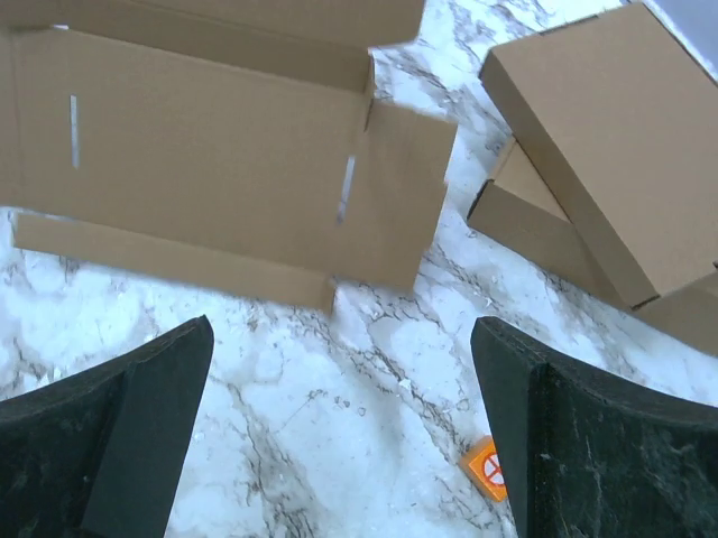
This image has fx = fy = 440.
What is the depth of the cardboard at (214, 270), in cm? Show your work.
True size ≈ 24.3 cm
Edge pixels: (16, 227), (334, 296)
Apparent size = √((334 − 16)² + (296 − 227)²) = 325 px
Distance from the camera = focal length × true size ÷ apparent size = 440 × 24.3 ÷ 325 = 32.9 cm
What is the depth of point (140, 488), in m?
0.100
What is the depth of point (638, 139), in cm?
28.6
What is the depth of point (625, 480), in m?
0.066
